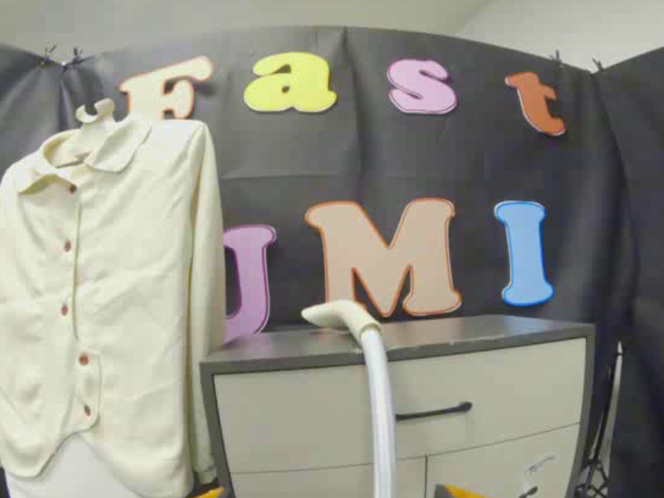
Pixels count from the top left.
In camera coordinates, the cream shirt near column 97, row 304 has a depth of 46.1 centimeters.
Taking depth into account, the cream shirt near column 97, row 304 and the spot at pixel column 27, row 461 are 30.3 centimeters apart.
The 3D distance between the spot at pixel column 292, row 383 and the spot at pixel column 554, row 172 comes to 99.5 centimeters.
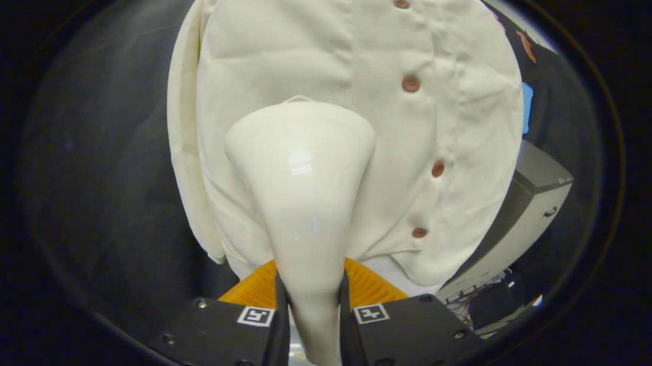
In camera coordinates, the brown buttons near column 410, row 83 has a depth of 13.6 centimeters.
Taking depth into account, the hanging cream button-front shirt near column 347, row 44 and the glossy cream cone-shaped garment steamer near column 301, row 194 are 13.8 centimeters apart.
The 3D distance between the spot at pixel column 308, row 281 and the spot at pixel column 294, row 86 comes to 15.2 centimeters.
